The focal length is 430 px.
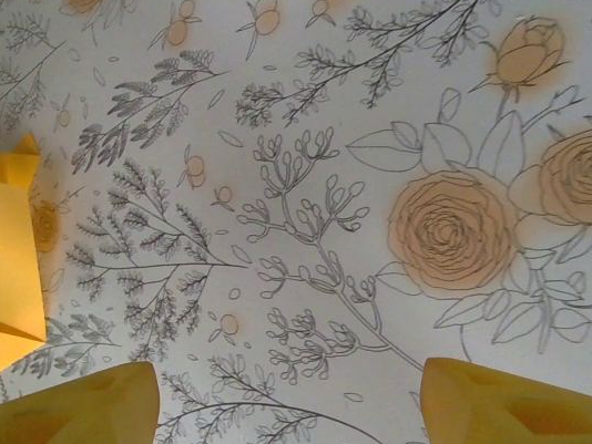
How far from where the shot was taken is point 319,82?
15.7cm

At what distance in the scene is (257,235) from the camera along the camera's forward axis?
6.82 inches

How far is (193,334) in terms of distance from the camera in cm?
19.3

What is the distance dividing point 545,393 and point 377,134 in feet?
0.313

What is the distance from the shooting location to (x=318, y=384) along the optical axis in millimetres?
164

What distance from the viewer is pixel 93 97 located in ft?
0.716

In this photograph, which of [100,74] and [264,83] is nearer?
[264,83]

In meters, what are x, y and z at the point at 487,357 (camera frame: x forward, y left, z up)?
(0.135, -0.059, -0.042)

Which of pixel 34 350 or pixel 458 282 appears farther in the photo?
pixel 34 350

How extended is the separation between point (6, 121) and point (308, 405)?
0.246 metres

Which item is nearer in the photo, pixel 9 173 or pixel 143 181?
pixel 143 181

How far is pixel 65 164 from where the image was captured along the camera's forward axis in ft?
0.763

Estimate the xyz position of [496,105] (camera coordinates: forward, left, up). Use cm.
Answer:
(12.9, -6.0, 3.5)

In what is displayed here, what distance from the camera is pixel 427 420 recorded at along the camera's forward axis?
0.093 metres

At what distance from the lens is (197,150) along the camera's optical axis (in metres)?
0.186

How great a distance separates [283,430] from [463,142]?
0.419 feet

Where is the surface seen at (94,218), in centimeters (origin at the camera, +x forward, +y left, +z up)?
(22.3, 10.5, 0.2)

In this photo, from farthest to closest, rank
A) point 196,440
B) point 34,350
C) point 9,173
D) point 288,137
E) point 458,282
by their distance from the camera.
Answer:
1. point 34,350
2. point 9,173
3. point 196,440
4. point 288,137
5. point 458,282

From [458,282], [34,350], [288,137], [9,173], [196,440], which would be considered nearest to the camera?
[458,282]

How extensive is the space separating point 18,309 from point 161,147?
0.456 feet

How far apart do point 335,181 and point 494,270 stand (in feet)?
0.196

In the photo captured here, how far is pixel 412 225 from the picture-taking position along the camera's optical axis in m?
0.143
